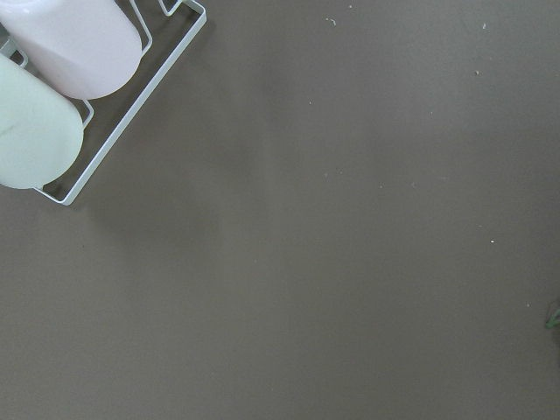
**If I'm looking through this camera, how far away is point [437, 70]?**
Looks like 16.5 in.

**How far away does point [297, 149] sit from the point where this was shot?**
15.4 in.

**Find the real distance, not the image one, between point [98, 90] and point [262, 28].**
I'd say 7.4 in.

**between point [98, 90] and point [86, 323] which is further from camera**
I'd go with point [86, 323].

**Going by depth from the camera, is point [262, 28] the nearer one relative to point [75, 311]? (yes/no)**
no

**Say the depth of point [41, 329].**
13.6 in from the camera.

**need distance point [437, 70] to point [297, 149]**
approx 6.7 in

